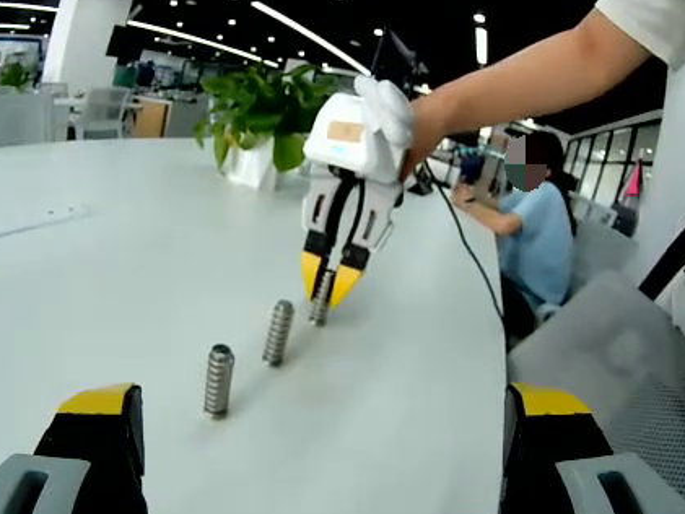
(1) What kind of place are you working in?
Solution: It looks like an open-plan office with desks, chairs and long ceiling lights.
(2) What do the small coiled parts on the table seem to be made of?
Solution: Silvery metal
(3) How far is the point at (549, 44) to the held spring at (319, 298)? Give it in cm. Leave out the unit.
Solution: 35.9
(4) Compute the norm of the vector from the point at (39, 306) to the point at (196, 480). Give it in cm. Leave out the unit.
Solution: 21.5
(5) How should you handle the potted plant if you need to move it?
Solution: Grip the pot rather than the leaves, and keep it upright so that nothing spills.
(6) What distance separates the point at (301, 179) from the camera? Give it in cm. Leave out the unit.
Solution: 97.2
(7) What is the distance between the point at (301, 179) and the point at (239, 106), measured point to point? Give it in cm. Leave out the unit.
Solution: 33.5
